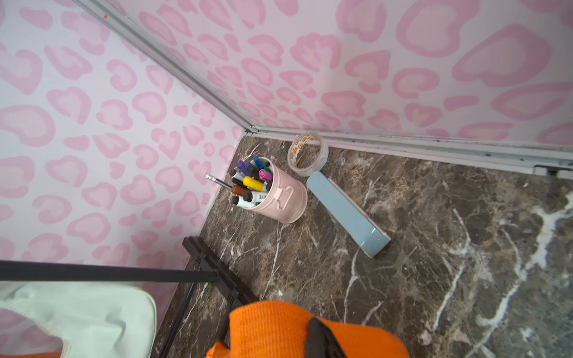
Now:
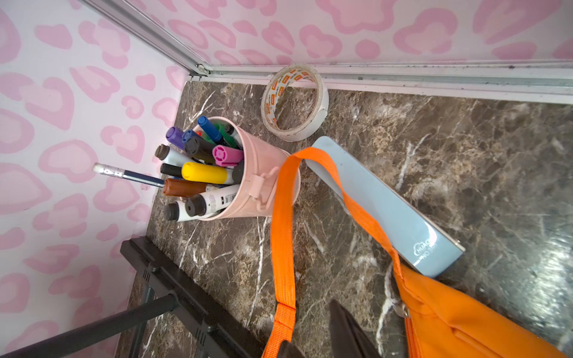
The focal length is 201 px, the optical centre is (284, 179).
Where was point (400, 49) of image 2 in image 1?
[370, 127]
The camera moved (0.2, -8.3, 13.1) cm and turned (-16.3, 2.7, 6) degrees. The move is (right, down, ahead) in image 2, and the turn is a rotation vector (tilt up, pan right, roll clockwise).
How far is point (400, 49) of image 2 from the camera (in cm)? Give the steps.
Same point in image 1: (370, 127)
Lens distortion: small, but non-square pixels can throw off triangulation
Estimated depth: about 23.9 cm
